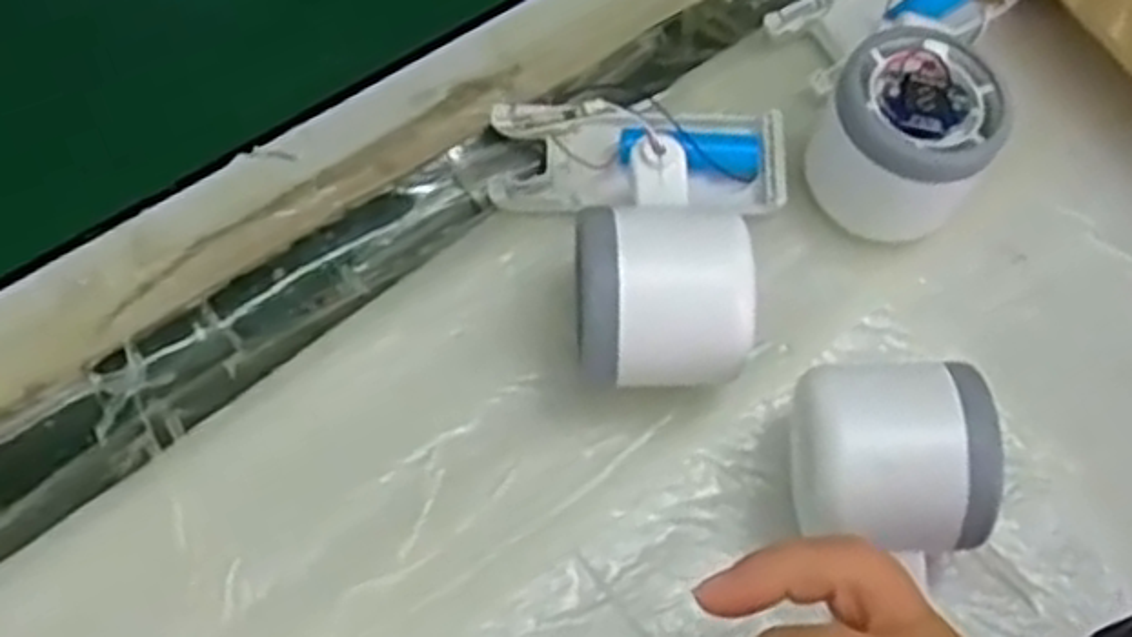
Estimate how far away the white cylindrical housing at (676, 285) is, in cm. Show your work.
Edges: (665, 206), (665, 386)
Real size ≈ 5.9 cm
Apparent size = 386 - 206 = 180 px
Focal length ≈ 1210 px
Depth = focal length · real size / apparent size = 1210 · 5.9 / 180 = 39.7 cm
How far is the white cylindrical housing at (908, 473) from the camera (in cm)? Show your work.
Edges: (923, 361), (923, 587)
Real size ≈ 7.0 cm
Apparent size = 587 - 361 = 226 px
Depth = focal length · real size / apparent size = 1210 · 7.0 / 226 = 37.5 cm
